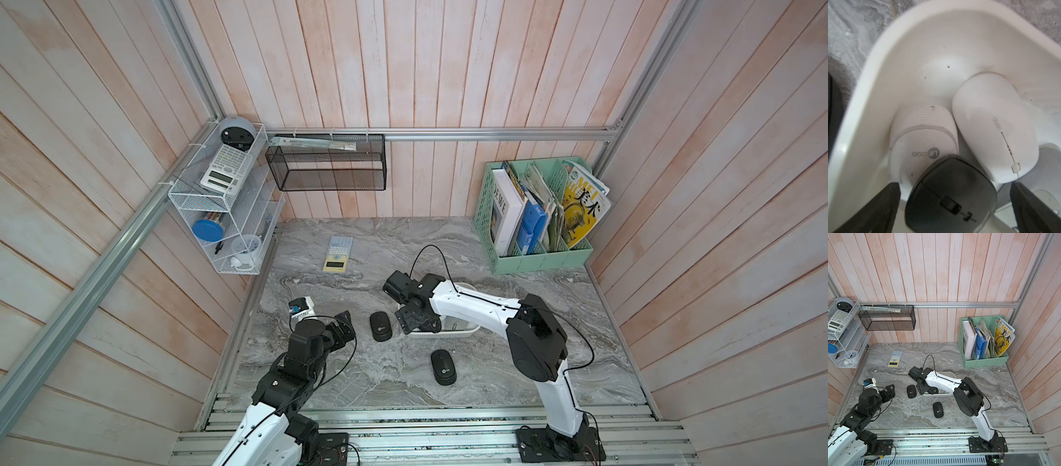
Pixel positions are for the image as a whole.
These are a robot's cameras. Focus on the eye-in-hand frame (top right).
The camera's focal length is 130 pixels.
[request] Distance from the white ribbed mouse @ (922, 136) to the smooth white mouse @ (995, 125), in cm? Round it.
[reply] A straight line from the smooth white mouse @ (995, 125) to the white ribbed mouse @ (922, 136) would be 6 cm long.
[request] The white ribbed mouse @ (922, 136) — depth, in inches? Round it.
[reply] The distance between the lens and the white ribbed mouse @ (922, 136) is 4 in.
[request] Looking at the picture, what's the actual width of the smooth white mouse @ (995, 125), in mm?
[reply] A grasp on the smooth white mouse @ (995, 125) requires a jaw opening of about 62 mm.
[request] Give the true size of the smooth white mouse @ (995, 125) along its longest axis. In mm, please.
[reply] The span of the smooth white mouse @ (995, 125) along its longest direction is 96 mm.
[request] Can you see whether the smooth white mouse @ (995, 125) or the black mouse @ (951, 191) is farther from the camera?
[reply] In this photo, of the smooth white mouse @ (995, 125) and the black mouse @ (951, 191), the more distant one is the smooth white mouse.
